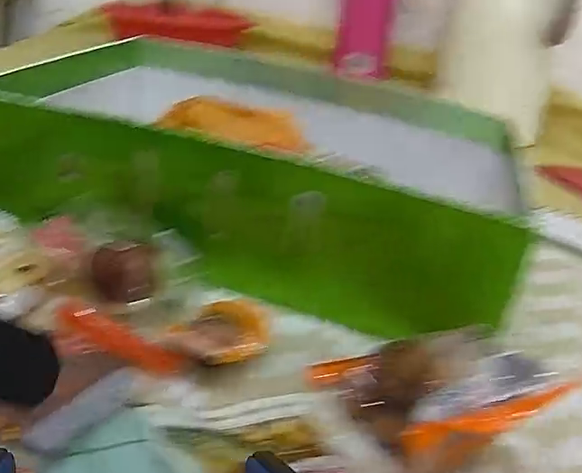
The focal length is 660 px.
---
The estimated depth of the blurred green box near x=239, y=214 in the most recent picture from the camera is 0.286 m.
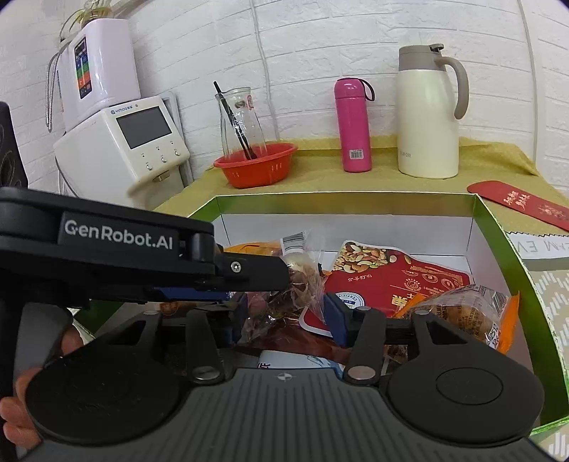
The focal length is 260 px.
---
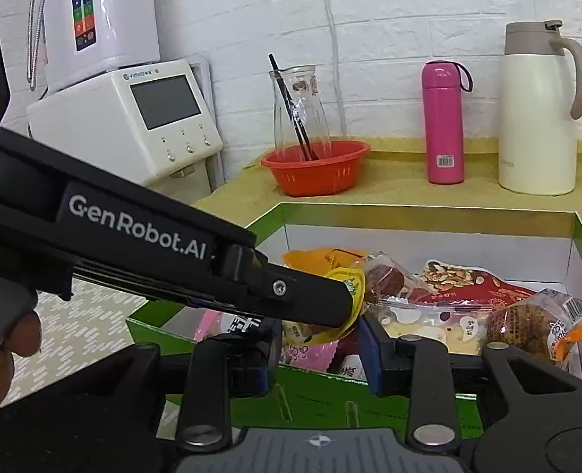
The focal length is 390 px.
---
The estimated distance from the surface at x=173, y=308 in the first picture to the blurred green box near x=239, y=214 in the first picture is 0.049 m.
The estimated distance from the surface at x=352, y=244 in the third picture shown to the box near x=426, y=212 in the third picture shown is 0.079 m.
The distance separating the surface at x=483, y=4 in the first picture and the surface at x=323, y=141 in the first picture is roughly 0.330 m.
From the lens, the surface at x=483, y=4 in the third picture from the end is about 0.677 m away.
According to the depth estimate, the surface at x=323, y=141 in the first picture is 0.479 m from the camera.
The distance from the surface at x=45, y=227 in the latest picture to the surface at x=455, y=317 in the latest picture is 0.203 m.
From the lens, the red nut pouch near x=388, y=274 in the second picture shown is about 0.195 m away.
